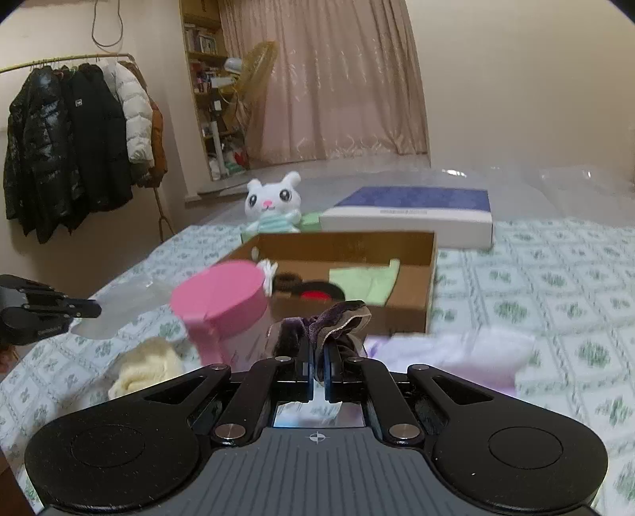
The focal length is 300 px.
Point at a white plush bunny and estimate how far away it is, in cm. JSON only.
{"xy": [272, 205], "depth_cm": 60.6}
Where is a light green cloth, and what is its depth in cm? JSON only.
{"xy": [371, 285], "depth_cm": 44.7}
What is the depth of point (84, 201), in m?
0.827
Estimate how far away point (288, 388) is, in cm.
9.5
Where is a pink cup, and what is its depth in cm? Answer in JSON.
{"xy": [221, 305], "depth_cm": 22.6}
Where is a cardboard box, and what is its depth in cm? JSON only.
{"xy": [457, 214], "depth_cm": 51.4}
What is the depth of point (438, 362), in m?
0.199
